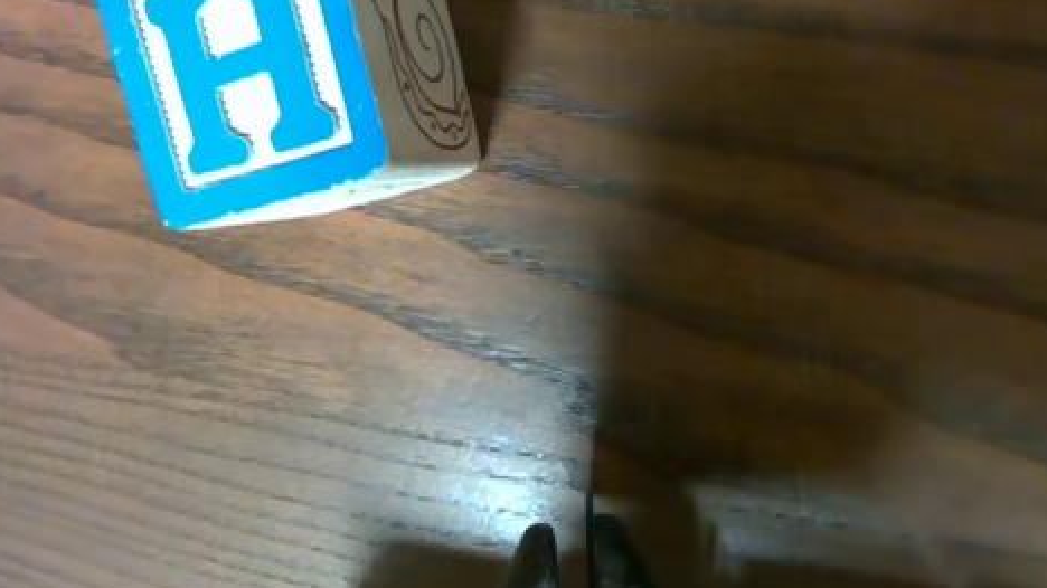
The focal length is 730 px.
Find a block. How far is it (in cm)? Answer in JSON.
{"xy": [280, 34], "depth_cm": 7.5}
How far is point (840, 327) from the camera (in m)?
0.096
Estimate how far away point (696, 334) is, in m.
0.101
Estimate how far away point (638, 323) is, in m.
0.102
